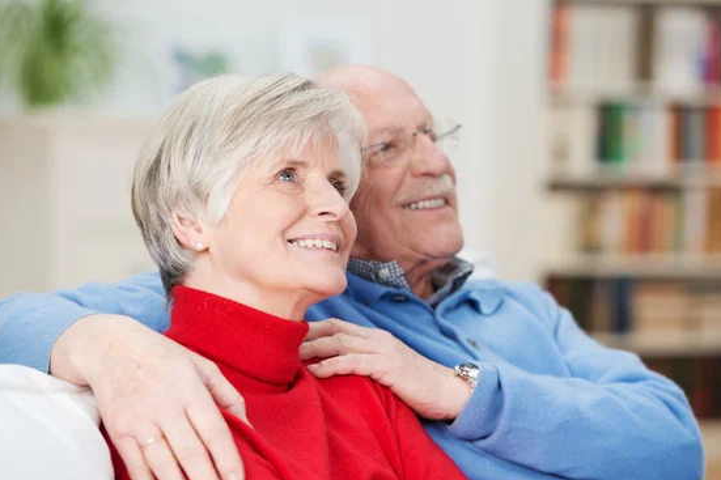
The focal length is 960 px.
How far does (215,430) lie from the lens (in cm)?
103

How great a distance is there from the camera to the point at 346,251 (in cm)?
132

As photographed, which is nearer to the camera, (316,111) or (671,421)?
(316,111)

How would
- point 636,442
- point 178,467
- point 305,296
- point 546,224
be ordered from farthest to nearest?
point 546,224 > point 636,442 > point 305,296 > point 178,467

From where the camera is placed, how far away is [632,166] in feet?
13.4

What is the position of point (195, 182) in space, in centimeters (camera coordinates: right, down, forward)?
(-21, -7, 122)

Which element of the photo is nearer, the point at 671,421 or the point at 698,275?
the point at 671,421

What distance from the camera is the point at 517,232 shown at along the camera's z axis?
155 inches

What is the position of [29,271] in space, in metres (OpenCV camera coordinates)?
(-1.36, 0.13, 3.96)

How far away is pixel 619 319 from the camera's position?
412cm

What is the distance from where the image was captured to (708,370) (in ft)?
13.9

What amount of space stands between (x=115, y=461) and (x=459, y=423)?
0.51m

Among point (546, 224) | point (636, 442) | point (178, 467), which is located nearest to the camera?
point (178, 467)

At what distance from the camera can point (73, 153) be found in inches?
148

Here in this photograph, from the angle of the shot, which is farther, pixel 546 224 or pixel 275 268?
pixel 546 224

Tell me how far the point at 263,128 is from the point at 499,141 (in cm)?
280

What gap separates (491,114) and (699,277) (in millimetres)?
1297

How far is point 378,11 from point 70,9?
1327 millimetres

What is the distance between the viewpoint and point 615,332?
4131mm

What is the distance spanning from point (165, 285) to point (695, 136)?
3332 millimetres

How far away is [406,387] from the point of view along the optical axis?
4.40 ft

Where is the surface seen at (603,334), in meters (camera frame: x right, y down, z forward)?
(1.05, 0.41, 4.14)

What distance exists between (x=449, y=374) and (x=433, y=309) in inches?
11.7
